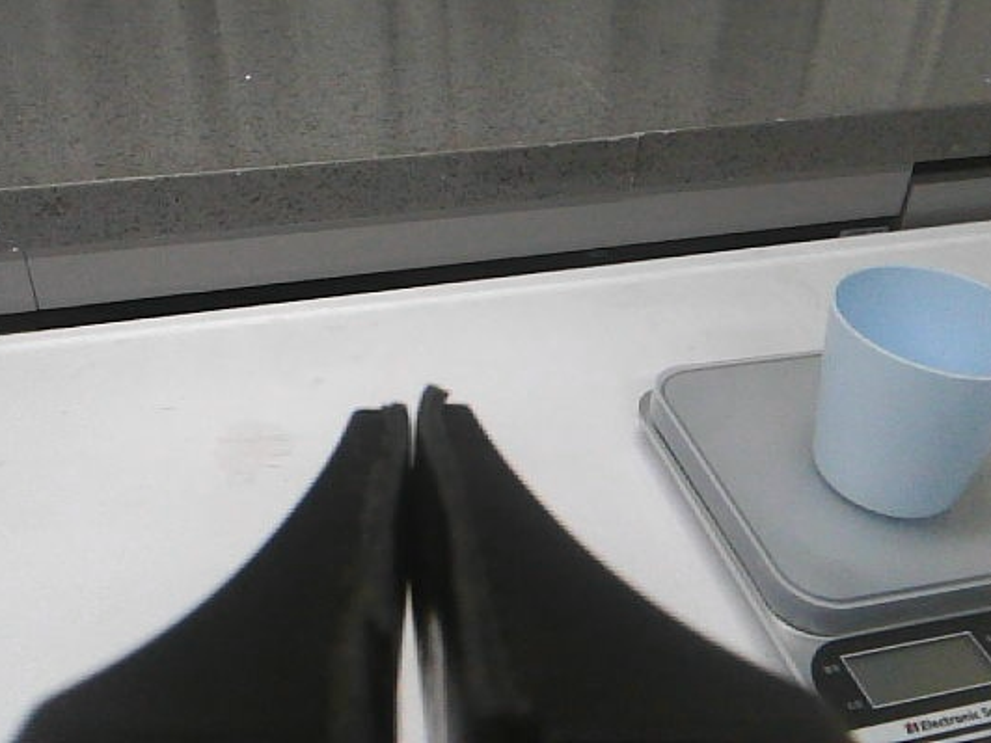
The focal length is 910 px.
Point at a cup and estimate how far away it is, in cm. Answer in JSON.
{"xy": [911, 388], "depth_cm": 33.3}
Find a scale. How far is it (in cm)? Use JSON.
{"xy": [882, 607], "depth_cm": 34.7}
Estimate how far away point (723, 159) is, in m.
0.586
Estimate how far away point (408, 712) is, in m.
0.272
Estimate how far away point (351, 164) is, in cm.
53.5
